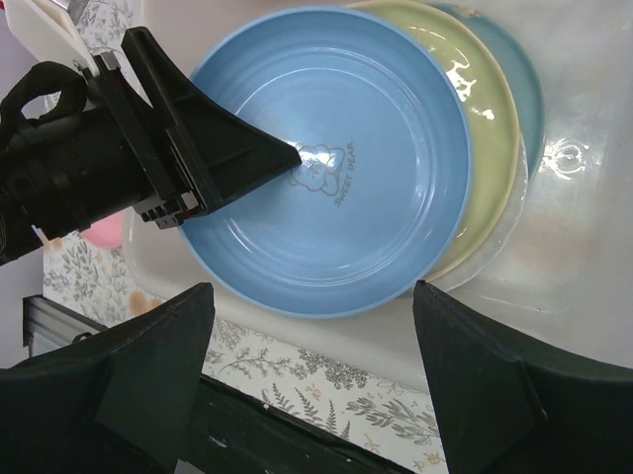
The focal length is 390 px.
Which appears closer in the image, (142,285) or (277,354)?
(142,285)

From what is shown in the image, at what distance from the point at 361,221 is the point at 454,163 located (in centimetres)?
7.2

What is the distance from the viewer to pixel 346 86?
0.855 ft

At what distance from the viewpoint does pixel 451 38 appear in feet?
0.823

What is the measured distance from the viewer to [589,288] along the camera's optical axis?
0.286 m

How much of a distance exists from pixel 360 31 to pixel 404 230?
0.131 meters

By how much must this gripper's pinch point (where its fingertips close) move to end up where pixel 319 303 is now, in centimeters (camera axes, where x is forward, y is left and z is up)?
(11.0, -0.3, -2.2)

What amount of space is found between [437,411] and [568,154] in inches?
9.93

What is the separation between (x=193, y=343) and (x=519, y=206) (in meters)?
0.234

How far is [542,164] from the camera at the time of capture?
29.4 centimetres

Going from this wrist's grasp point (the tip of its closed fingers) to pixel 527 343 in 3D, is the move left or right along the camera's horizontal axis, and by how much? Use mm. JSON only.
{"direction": "right", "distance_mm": 49}

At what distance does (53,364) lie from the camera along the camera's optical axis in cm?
7.0

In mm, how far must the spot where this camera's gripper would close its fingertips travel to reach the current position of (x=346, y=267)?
127

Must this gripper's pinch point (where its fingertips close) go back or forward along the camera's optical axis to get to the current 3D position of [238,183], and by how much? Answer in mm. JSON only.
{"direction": "forward", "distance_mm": 87}

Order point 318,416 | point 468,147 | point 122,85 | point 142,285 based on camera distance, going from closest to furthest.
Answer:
1. point 122,85
2. point 468,147
3. point 142,285
4. point 318,416

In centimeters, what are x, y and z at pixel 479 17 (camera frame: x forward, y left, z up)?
(30.2, -12.8, 17.7)

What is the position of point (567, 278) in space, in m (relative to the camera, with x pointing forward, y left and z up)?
(0.292, -0.190, -0.029)

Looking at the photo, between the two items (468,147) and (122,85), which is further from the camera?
(468,147)

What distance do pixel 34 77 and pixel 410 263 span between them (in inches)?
9.05

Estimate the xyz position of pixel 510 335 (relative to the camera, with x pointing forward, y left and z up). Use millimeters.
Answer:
(92, -46, -22)

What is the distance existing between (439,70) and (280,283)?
170 millimetres

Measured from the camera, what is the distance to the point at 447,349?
110 millimetres

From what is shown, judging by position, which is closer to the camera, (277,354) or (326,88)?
(326,88)

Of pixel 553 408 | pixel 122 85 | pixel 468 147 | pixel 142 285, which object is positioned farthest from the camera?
pixel 142 285

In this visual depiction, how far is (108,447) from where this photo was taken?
2.94 inches

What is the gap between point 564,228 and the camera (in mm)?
290

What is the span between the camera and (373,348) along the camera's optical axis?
24.4cm
